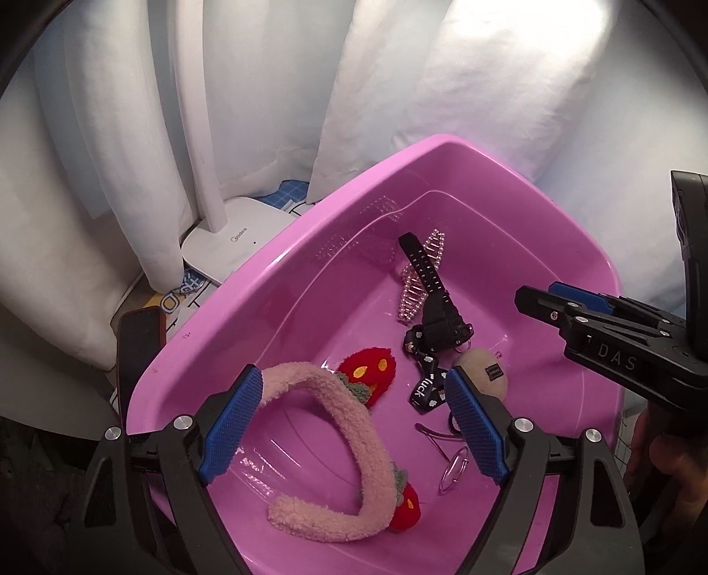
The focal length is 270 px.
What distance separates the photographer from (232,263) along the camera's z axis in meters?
0.316

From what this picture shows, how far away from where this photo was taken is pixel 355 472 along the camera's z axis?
9.23 inches

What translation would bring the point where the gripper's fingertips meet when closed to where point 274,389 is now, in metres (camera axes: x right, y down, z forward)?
(-0.052, 0.026, 0.035)

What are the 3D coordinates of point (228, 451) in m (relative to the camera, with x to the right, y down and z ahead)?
(-0.042, 0.052, 0.074)

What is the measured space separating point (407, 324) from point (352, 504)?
0.216 meters

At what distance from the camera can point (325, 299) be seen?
0.210m

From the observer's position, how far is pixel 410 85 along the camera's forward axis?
0.772 ft

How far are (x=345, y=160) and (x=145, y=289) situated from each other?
31.8 cm

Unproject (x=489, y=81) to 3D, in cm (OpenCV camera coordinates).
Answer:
(12.0, -19.1, 16.2)

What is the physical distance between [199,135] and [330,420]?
0.322 meters

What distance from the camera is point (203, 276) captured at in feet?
1.032

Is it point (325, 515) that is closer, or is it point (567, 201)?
point (325, 515)

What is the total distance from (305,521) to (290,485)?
14.2 centimetres

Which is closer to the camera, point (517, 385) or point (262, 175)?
point (517, 385)

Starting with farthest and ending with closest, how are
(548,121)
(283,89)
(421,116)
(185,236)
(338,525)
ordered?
1. (185,236)
2. (283,89)
3. (421,116)
4. (548,121)
5. (338,525)

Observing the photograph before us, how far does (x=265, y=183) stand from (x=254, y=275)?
308 mm

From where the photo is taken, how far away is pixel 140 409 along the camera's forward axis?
3.08 inches

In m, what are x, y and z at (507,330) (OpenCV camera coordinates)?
(0.214, 0.047, 0.336)

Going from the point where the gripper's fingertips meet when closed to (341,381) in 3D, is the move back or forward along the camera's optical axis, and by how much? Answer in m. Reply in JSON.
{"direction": "forward", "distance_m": 0.108}

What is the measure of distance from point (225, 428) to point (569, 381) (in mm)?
267

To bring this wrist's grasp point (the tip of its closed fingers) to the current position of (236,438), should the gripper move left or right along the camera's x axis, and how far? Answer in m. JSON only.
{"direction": "left", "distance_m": 0.042}

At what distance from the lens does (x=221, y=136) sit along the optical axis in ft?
0.772

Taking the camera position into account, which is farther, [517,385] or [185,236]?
[185,236]

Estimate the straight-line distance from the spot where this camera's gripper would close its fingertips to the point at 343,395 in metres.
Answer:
0.119

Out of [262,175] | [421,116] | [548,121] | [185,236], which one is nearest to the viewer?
[548,121]

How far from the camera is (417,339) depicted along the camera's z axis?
0.293m

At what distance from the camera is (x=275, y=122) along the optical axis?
0.290 meters
